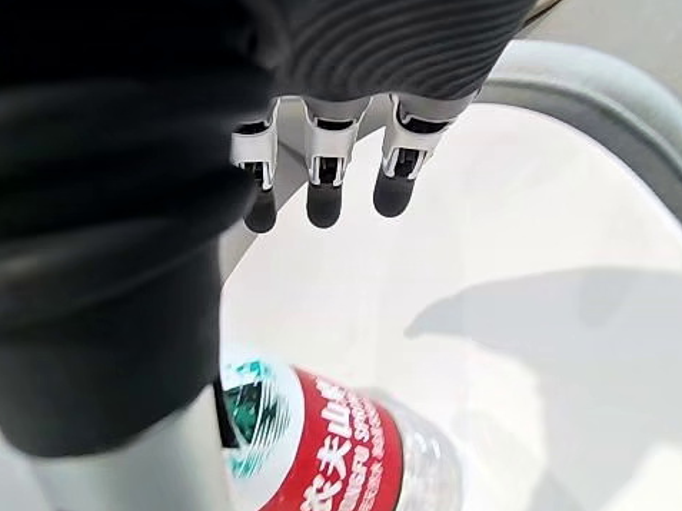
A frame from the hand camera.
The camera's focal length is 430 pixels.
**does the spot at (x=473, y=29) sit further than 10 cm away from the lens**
No

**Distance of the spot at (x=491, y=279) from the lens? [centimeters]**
27.2 cm

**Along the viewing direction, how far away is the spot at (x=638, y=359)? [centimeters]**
20.7 cm

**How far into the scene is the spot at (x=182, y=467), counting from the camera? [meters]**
0.067 m

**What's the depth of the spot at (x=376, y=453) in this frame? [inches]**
6.5 in

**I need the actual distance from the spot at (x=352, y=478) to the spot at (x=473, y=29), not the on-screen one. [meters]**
0.143 m

